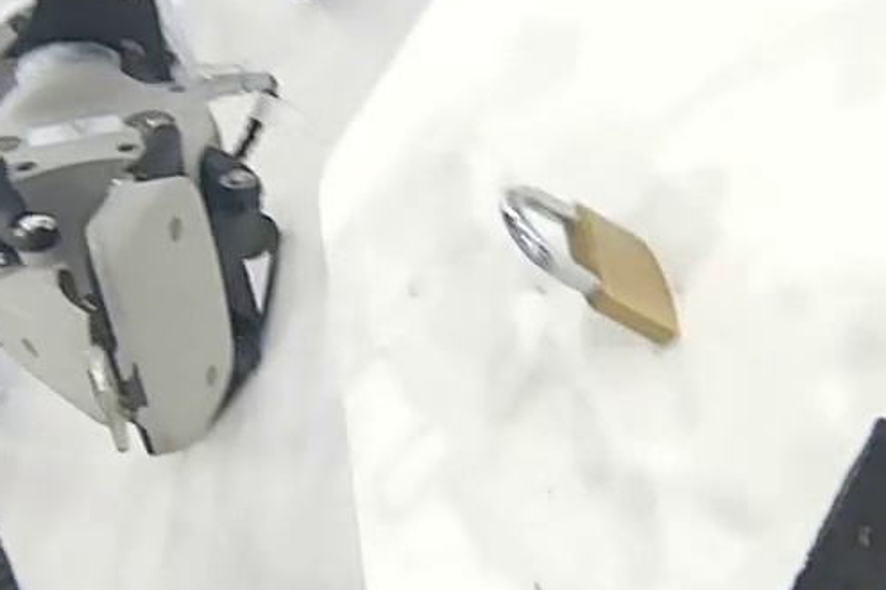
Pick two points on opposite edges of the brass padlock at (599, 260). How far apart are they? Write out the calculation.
True span ≈ 6.7 cm
Opposite edges: (505, 190), (679, 321)
Span in the image = √((679 - 505)² + (321 - 190)²) = 218 px
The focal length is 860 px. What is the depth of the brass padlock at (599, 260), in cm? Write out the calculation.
Depth = focal length · true span / span in the image = 860 · 6.7 / 218 = 26.4 cm
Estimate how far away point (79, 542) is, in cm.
324.8
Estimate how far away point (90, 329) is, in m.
0.19
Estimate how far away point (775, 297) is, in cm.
23.5
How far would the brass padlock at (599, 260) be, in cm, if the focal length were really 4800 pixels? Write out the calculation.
Depth = focal length · true span / span in the image = 4800 · 6.7 / 218 = 147.5 cm
